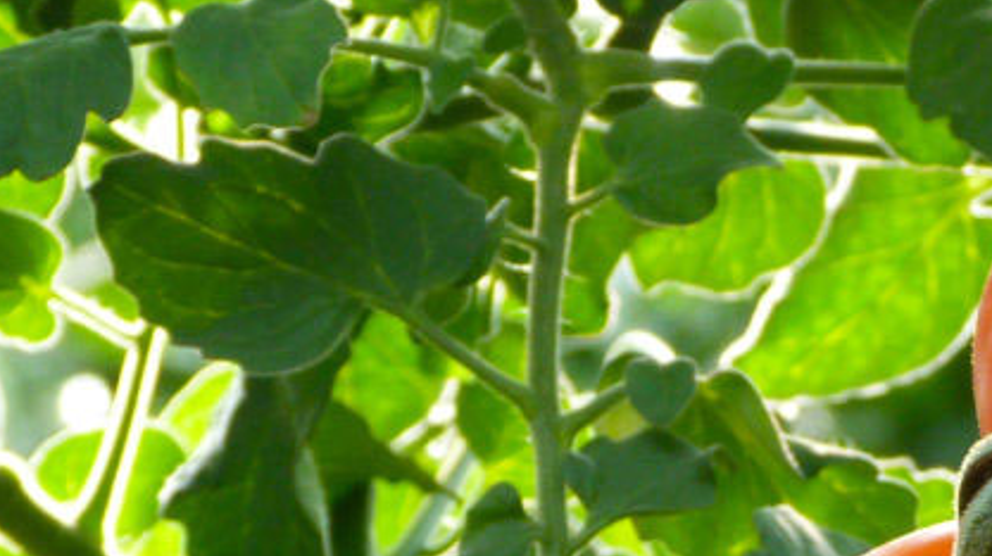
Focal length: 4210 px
> how wide the green leaf near (284, 243) is? Use m. No need to be exact.
0.03 m
